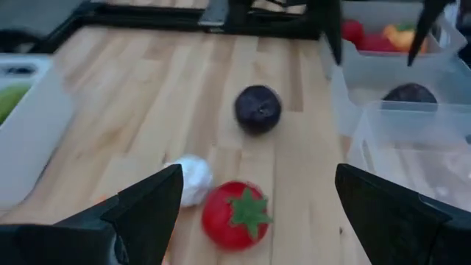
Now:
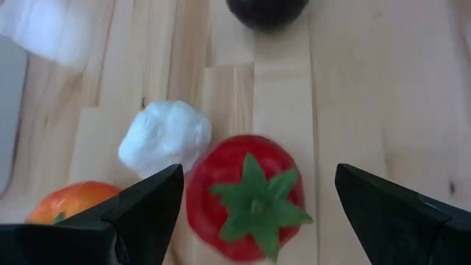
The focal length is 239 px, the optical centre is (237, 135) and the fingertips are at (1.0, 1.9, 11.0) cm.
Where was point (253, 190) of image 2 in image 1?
[246, 204]
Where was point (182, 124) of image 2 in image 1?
[203, 171]
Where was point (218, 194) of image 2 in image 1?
[229, 202]
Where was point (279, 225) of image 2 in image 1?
[259, 222]
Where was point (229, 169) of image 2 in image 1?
[234, 193]
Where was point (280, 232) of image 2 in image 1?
[258, 227]
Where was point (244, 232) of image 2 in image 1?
[242, 221]
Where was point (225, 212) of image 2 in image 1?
[232, 211]
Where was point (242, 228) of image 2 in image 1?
[240, 220]
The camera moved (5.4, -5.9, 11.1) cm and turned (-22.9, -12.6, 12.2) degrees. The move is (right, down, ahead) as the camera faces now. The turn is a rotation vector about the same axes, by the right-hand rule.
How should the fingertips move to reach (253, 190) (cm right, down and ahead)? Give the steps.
Match in image 1: (246, 204)
Lens distortion: small
Without the rotation = (246, 204) rotated by (22.9, 12.6, -12.2) degrees = (304, 98)
Shift in y = 98 - 190 = -92 px
Pixels from centre = 98 - 135 = -37 px
Depth = (focal length · move down - pixels from centre · move ahead) / shift = (239 · (-5.9) - (-37) · 11.1) / (-92) = (-1410.1 - (-410.7)) / (-92) = -999.4 / (-92) = 10.9 cm
Right of the camera = (x - centre x) · depth / focal length = (253 - 237) · 10.9 / 239 = 0.7 cm
Down from the camera = (y - centre y) · depth / focal length = (190 - 135) · 10.9 / 239 = 2.5 cm
From the fingertips = (right, down, depth) - fingertips = (0.7, 2.5, 10.9) - (1.0, 1.9, 11.0) = (-0.3, 0.6, -0.1) cm
Between the fingers? yes
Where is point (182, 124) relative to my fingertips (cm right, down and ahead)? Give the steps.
Match in image 1: (203, 171)
Lens distortion: small
Without the rotation = (203, 171) rotated by (22.9, 12.6, -12.2) degrees = (254, 75)
Shift in x = 254 - 182 = 72 px
Pixels from centre = 254 - 237 = 17 px
Depth = (focal length · move right - pixels from centre · move ahead) / shift = (239 · 5.4 - 17 · 11.1) / 72 = (1290.6 - 188.7) / 72 = 1101.9 / 72 = 15.3 cm
Right of the camera = (x - centre x) · depth / focal length = (182 - 237) · 15.3 / 239 = -3.5 cm
Down from the camera = (y - centre y) · depth / focal length = (124 - 135) · 15.3 / 239 = -0.7 cm
From the fingertips = (right, down, depth) - fingertips = (-3.5, -0.7, 15.3) - (1.0, 1.9, 11.0) = (-4.5, -2.6, 4.3) cm
Between the fingers? no
